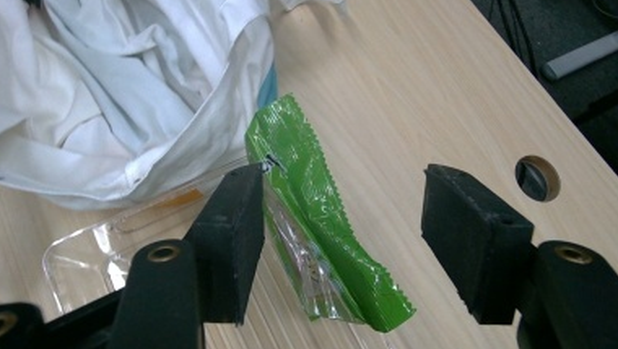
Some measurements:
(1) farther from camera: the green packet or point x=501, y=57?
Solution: point x=501, y=57
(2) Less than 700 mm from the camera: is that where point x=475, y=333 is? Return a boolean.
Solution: true
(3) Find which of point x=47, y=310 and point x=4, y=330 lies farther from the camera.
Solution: point x=47, y=310
